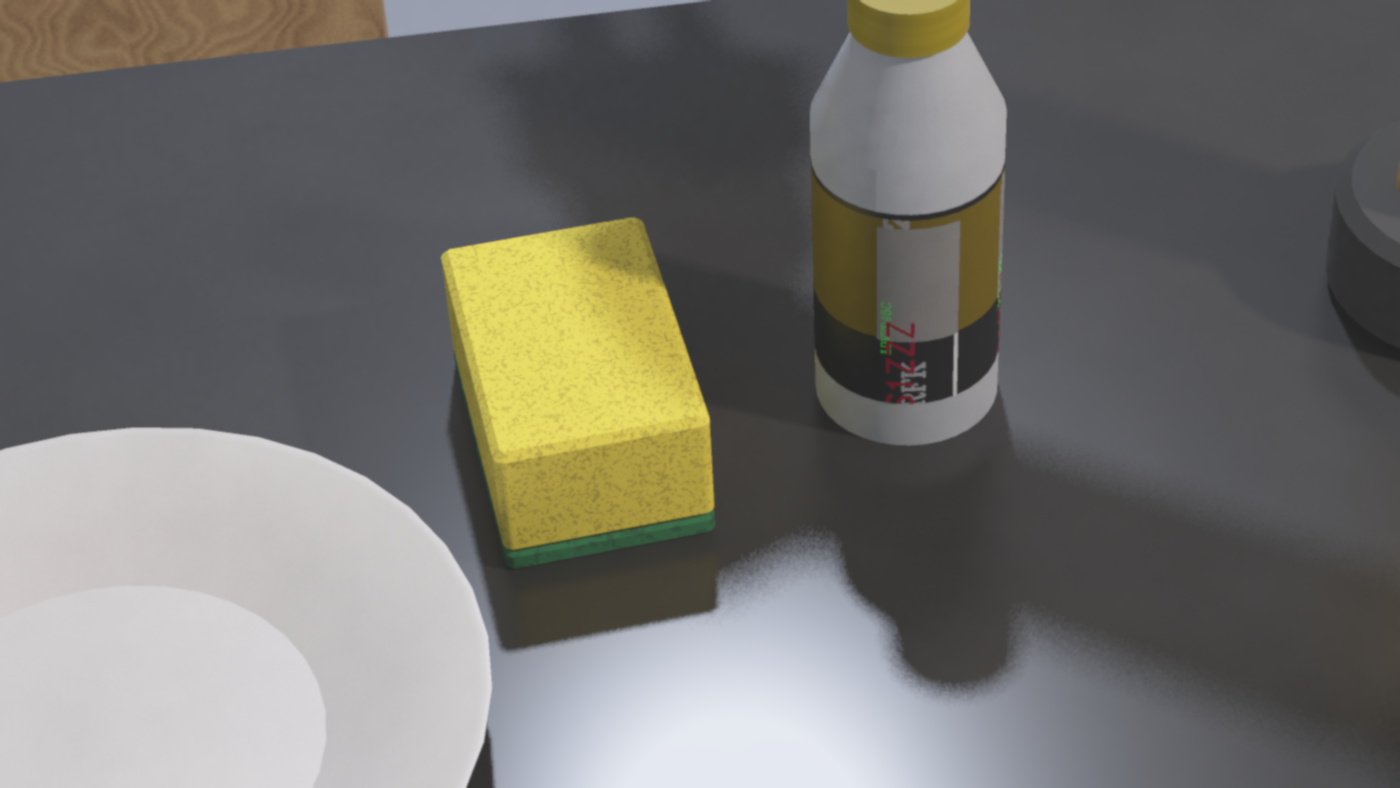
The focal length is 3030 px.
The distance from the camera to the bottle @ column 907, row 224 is 30 inches.
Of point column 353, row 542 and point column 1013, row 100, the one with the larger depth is point column 1013, row 100.
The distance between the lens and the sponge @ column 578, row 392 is 30 inches.
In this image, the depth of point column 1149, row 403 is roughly 32 inches.
